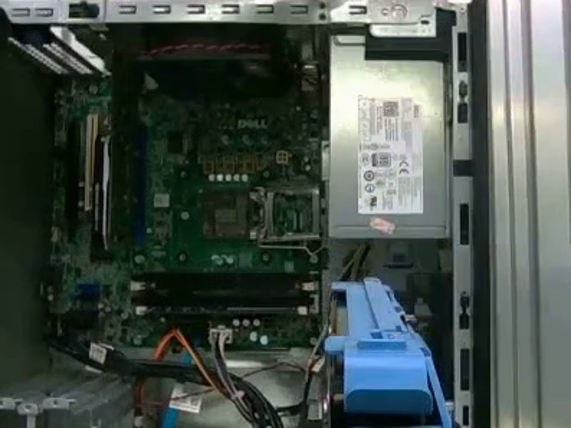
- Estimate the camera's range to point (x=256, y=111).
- The camera is separated from point (x=256, y=111) by 52.4 centimeters.
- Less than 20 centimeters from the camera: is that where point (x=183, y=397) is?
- No
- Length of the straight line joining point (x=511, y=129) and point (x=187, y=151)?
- The straight-line distance between point (x=511, y=129) and point (x=187, y=151) is 30.2 centimeters.
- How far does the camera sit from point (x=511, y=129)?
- Point (x=511, y=129) appears at a camera distance of 52.5 centimeters.
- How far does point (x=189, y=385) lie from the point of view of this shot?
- The camera is separated from point (x=189, y=385) by 47.0 centimeters.
